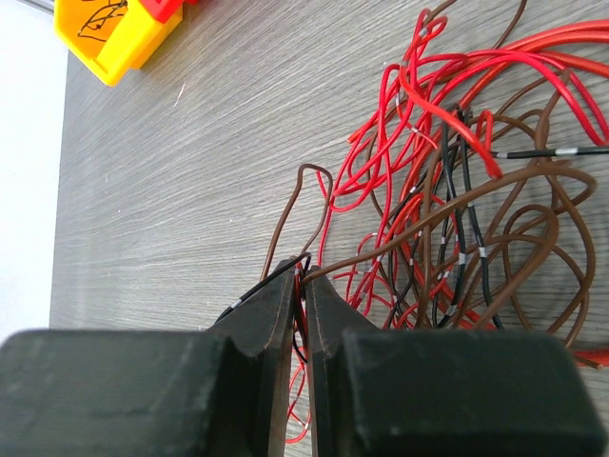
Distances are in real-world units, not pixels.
1. distance from point (485,202) to point (268,231)? Roughly is fine.
0.13 meters
2. How far apart, point to point, are point (587,21) and point (383,281)? Roughly is fine.
0.12 meters
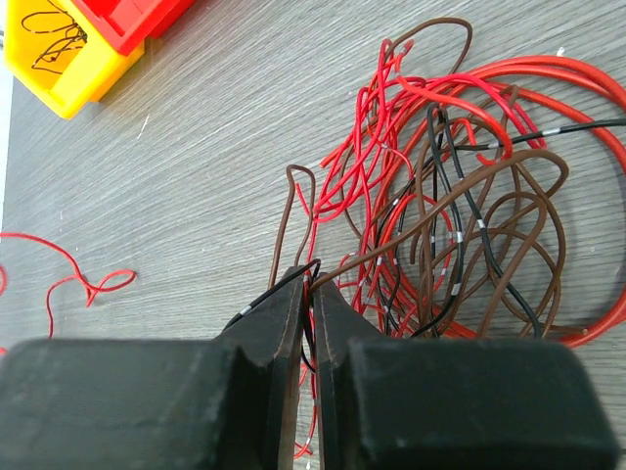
3. distance from point (92,109) to point (71,40)? Roughly is fine.
0.07 meters
4. How far apart, point to point, are point (537,97) and point (17,307)? Roughly is fine.
0.61 meters
